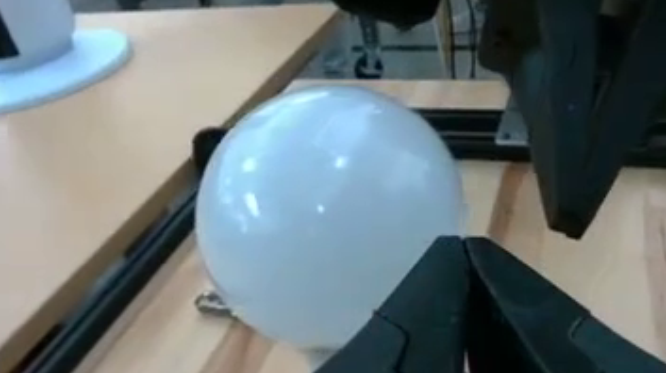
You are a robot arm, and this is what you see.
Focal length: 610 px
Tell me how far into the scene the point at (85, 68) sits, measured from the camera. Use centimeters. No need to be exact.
The point at (85, 68) is at a depth of 101 cm.
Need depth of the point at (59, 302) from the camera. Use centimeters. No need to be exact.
The distance from the camera to the point at (59, 302) is 58 cm.
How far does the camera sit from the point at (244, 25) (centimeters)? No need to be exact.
The camera sees the point at (244, 25) at a depth of 111 cm.
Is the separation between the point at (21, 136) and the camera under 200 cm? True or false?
true
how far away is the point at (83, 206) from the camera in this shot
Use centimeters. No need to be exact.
The distance between the lens and the point at (83, 206) is 70 cm.
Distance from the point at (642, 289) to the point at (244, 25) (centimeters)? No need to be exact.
A straight line from the point at (244, 25) to the point at (642, 289) would be 86 cm long.
